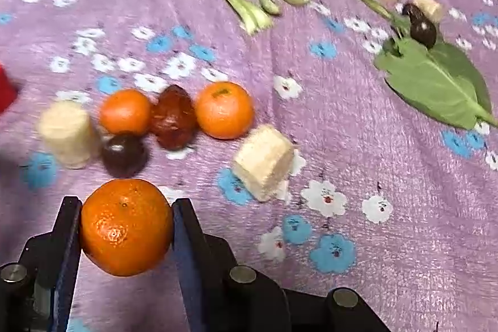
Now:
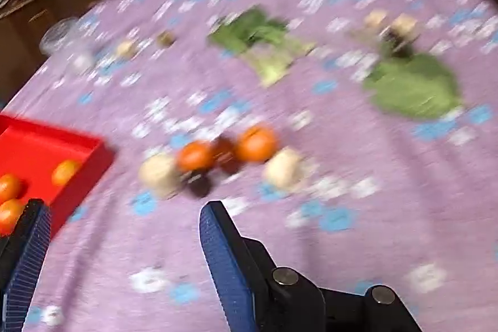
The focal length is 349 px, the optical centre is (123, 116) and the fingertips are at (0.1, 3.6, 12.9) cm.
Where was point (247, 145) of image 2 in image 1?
[207, 109]
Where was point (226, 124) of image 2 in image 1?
[179, 73]
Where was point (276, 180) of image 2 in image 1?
[248, 172]
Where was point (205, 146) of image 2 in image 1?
[143, 99]
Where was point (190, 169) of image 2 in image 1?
[115, 132]
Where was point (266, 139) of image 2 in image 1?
[237, 106]
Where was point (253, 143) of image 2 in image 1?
[217, 108]
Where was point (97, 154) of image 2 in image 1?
out of view
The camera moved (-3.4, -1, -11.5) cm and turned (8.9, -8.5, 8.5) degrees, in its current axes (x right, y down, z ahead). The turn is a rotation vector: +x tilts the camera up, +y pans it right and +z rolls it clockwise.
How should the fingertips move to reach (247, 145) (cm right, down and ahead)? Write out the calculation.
Same point in image 1: (207, 109)
Lens distortion: too large to triangulate
Depth by eye ≈ 30.4 cm
Right of the camera ≈ 11.4 cm
Down from the camera ≈ 2.7 cm
Offset = (right, down, depth) - fingertips = (11.4, 2.7, 30.4) - (0.1, 3.6, 12.9) = (11.3, -0.9, 17.5) cm
Would closing now pinch that exact spot? no
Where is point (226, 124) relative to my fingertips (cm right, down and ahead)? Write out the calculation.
Same point in image 1: (179, 73)
Lens distortion: small
Without the rotation = (179, 73) rotated by (-8.9, 8.5, -8.5) degrees = (230, 115)
Parallax in y = 115 - 124 = -9 px, too small to triangulate
Depth by eye ≈ 36.8 cm
Right of the camera ≈ 11.3 cm
Down from the camera ≈ 0.8 cm
Offset = (right, down, depth) - fingertips = (11.3, 0.8, 36.8) - (0.1, 3.6, 12.9) = (11.2, -2.8, 23.9) cm
Would closing now pinch that exact spot? no
